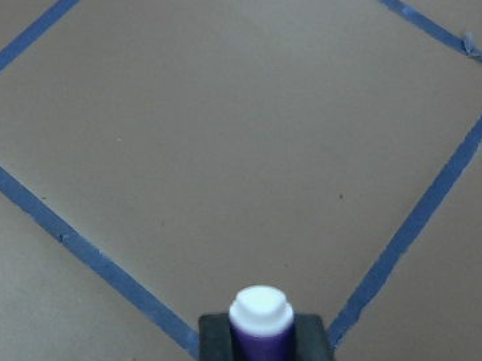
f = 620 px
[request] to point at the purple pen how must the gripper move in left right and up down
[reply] 0.1 cm to the left, 1.7 cm up.
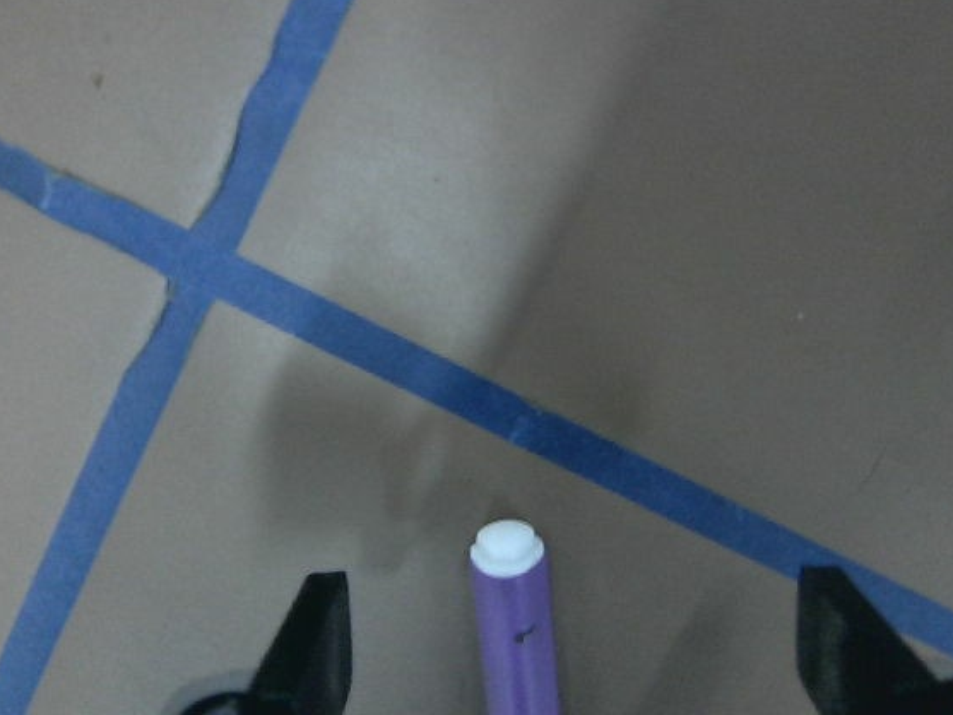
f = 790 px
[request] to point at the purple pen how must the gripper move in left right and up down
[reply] 1.2 cm to the left, 0.8 cm up.
